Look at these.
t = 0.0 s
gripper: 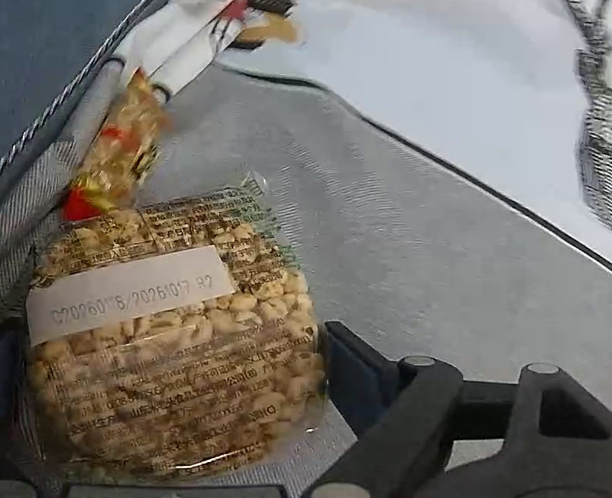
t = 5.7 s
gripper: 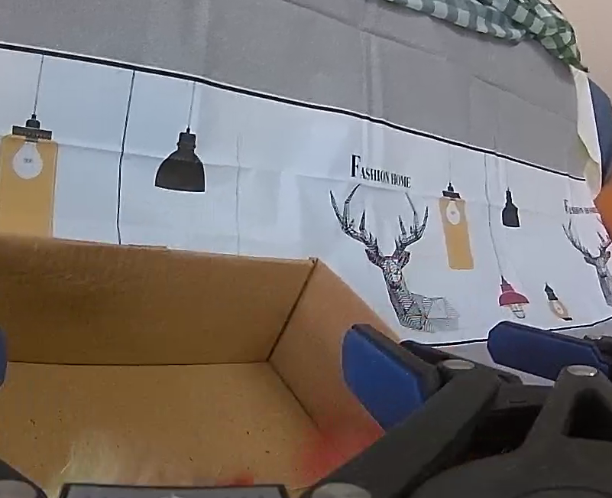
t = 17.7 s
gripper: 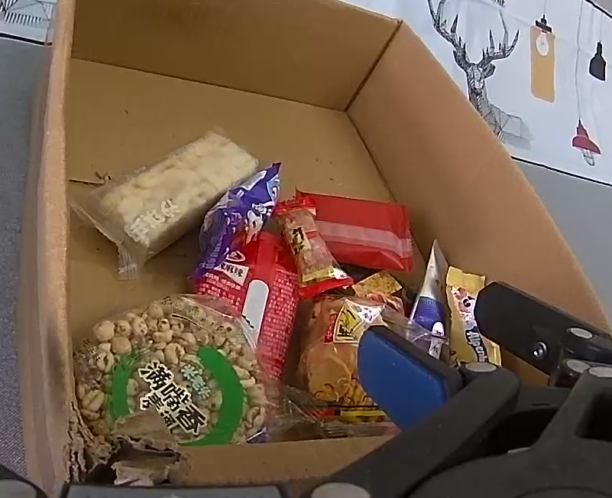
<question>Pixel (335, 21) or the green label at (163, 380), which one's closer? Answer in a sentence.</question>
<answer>Checking the green label at (163, 380) against pixel (335, 21), the one with less depth is the green label at (163, 380).</answer>
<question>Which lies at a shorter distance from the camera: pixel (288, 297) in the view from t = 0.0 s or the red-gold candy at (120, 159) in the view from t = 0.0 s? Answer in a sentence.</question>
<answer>Between pixel (288, 297) in the view from t = 0.0 s and the red-gold candy at (120, 159) in the view from t = 0.0 s, the one closer to the camera is pixel (288, 297) in the view from t = 0.0 s.</answer>
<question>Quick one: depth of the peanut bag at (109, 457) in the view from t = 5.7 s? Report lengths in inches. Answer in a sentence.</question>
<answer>The distance between the lens and the peanut bag at (109, 457) in the view from t = 5.7 s is 12.7 in.</answer>
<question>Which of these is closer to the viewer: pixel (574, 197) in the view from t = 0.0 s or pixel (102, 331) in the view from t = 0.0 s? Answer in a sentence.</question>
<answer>Weighing pixel (574, 197) in the view from t = 0.0 s against pixel (102, 331) in the view from t = 0.0 s for camera distance, the nearer is pixel (102, 331) in the view from t = 0.0 s.</answer>
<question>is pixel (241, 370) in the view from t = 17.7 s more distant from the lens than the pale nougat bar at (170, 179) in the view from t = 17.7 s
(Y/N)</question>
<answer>N.</answer>
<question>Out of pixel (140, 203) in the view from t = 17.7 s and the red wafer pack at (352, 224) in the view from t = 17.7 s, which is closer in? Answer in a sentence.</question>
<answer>Between pixel (140, 203) in the view from t = 17.7 s and the red wafer pack at (352, 224) in the view from t = 17.7 s, the one that comes first in depth is pixel (140, 203) in the view from t = 17.7 s.</answer>
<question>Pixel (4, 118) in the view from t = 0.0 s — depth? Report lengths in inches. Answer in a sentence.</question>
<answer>Pixel (4, 118) in the view from t = 0.0 s has a depth from the camera of 5.3 in.</answer>
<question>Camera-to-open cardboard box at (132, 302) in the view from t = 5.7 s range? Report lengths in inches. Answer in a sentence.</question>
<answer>The distance from the camera to the open cardboard box at (132, 302) in the view from t = 5.7 s is 14.7 in.</answer>
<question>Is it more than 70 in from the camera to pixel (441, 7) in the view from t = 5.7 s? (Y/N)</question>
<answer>N.</answer>
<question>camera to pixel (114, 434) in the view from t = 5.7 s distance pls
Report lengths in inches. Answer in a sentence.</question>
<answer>In camera coordinates, pixel (114, 434) in the view from t = 5.7 s has a depth of 13.4 in.</answer>
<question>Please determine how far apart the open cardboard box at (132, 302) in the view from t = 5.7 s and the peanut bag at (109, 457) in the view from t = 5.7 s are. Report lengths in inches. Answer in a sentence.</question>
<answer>The actual distance between the open cardboard box at (132, 302) in the view from t = 5.7 s and the peanut bag at (109, 457) in the view from t = 5.7 s is close to 4.2 in.</answer>
